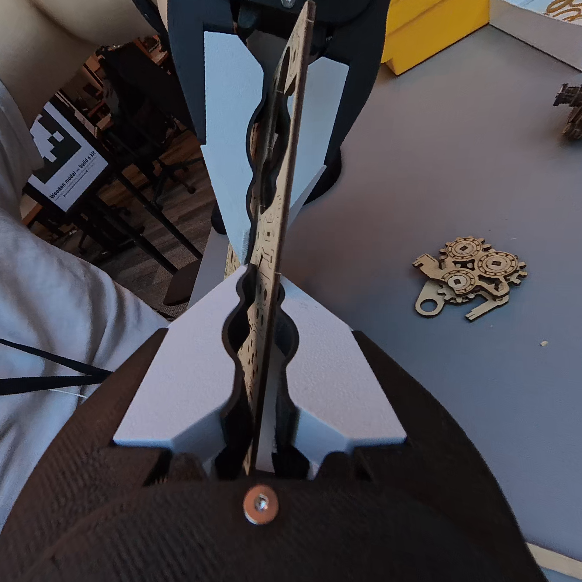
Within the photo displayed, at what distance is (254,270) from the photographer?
13.1 centimetres

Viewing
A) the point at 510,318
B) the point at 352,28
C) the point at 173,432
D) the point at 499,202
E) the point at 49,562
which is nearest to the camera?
the point at 49,562

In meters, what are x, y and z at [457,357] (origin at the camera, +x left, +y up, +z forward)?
(-0.096, -0.039, 0.181)

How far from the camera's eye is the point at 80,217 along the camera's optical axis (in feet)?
7.534

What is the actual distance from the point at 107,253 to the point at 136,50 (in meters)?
1.887

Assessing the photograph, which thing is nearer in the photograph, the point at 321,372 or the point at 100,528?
the point at 100,528

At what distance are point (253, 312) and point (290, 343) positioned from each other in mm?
44

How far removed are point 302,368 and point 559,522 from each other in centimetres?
13.5

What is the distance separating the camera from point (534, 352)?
16.6 centimetres

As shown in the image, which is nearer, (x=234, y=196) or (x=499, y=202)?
(x=234, y=196)

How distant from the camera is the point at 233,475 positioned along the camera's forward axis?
181mm

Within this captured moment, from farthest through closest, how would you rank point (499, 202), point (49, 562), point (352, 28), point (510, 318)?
1. point (499, 202)
2. point (510, 318)
3. point (352, 28)
4. point (49, 562)

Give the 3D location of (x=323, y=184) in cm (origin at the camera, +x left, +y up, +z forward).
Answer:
(-3.4, 11.8, 33.8)

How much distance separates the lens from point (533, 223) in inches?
8.29

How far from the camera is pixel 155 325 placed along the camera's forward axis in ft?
1.269

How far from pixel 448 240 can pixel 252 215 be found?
0.154 meters

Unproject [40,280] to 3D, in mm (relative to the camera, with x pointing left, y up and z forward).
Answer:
(265, 11, 291)

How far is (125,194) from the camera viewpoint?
3297 millimetres

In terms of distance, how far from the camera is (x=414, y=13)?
0.370 metres

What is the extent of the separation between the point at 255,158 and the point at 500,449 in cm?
19.0

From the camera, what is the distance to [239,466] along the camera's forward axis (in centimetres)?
18.1

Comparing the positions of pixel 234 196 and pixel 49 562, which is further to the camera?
pixel 234 196

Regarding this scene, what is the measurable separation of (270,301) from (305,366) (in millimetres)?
38
